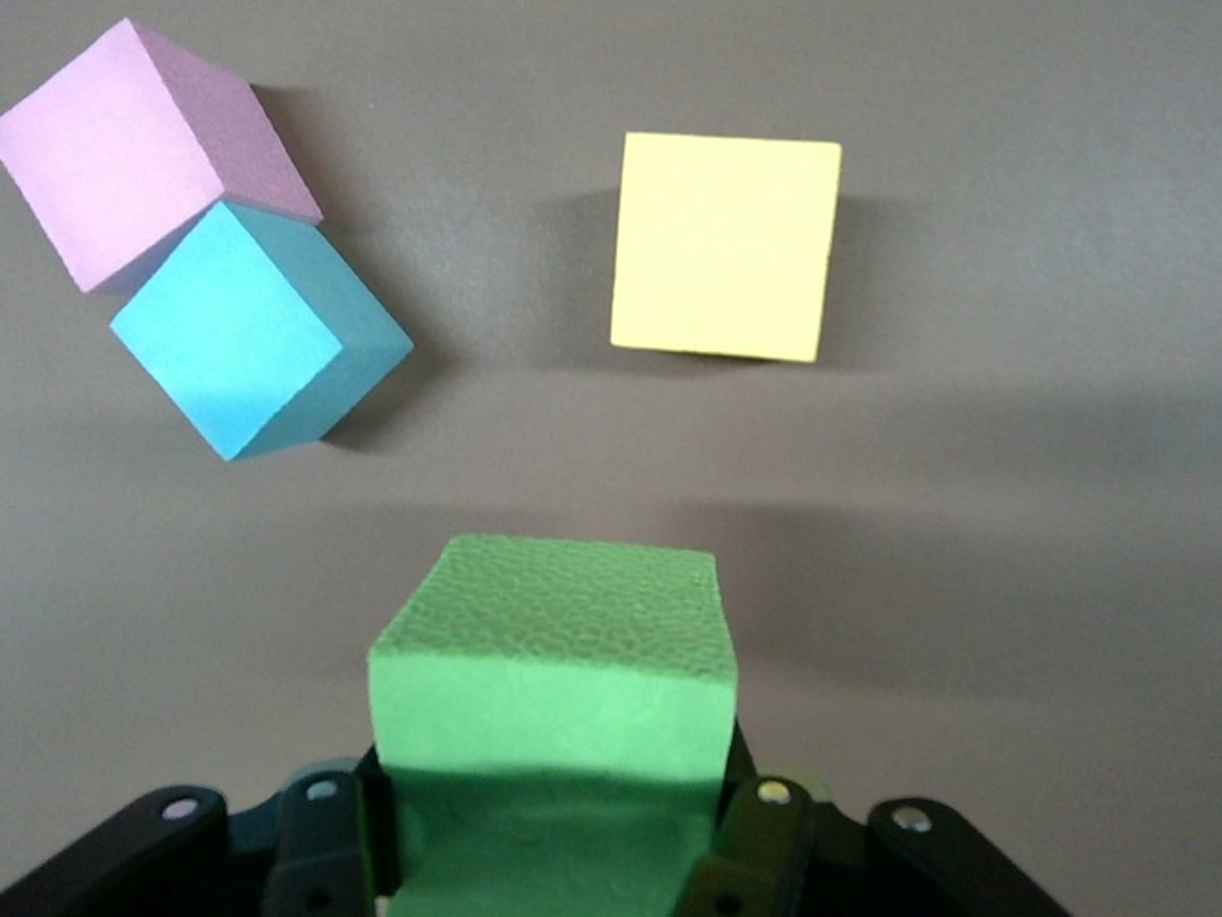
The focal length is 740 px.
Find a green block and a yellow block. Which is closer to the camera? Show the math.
Green block: at (550, 669), depth ≈ 11.8 cm
Yellow block: at (726, 243), depth ≈ 20.8 cm
Depths: 11.8 < 20.8
Closer: green block
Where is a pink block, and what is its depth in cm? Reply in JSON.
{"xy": [144, 153], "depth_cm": 23.1}
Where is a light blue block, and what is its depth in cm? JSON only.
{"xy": [258, 331], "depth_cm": 23.6}
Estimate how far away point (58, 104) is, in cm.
23.2
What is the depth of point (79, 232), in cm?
23.8
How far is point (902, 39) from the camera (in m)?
0.250
